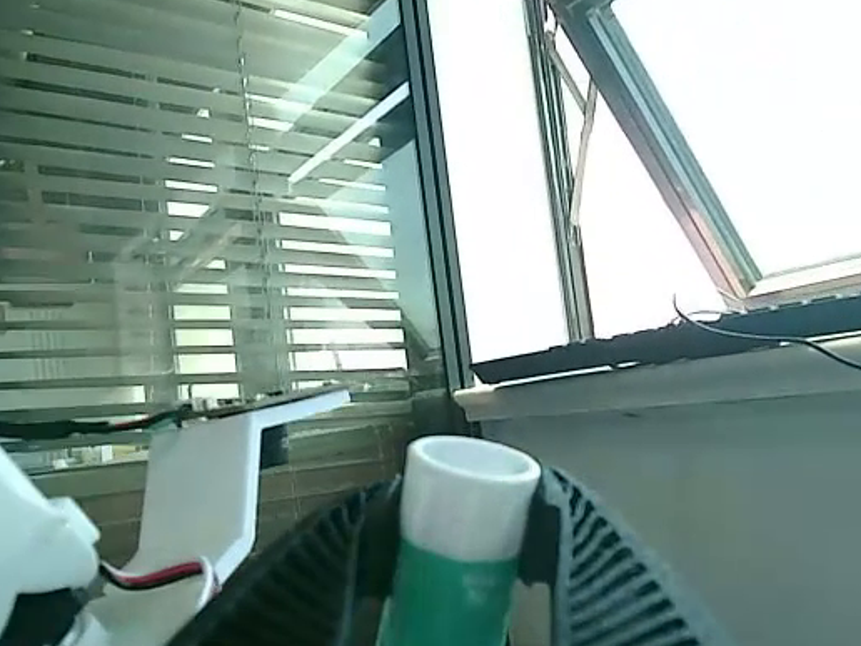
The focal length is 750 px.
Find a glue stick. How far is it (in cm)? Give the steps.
Location: (448, 598)
Edge pixels: (393, 587), (511, 608)
Size in pixels = sqrt((511 - 393)^2 + (608 - 587)^2) = 120 px
Physical size ≈ 2.0 cm
Distance from the camera = focal length * physical size / size in pixels = 750 * 2.0 / 120 = 12.5 cm
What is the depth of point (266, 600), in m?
0.093
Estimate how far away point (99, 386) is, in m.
0.605
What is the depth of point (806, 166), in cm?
86.9
